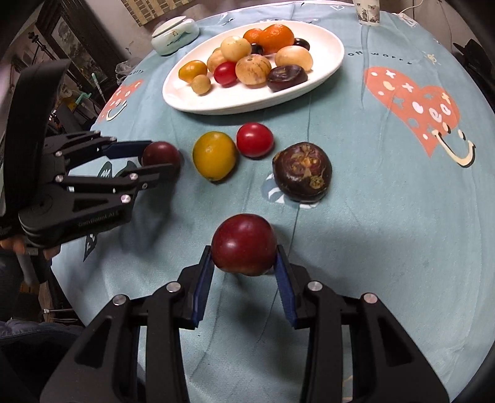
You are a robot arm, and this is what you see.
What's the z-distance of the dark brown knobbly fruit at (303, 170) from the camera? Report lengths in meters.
The dark brown knobbly fruit at (303, 170) sits about 0.124 meters away.

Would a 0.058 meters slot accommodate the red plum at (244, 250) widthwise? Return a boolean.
True

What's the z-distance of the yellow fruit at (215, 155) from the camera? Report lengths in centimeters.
I'd say 14.3 centimeters.

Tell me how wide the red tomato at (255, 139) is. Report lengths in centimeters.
3.3 centimeters or so.

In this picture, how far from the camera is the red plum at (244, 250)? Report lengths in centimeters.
About 9.8 centimeters.

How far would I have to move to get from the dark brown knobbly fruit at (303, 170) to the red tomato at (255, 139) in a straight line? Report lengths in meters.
approx 0.048 meters

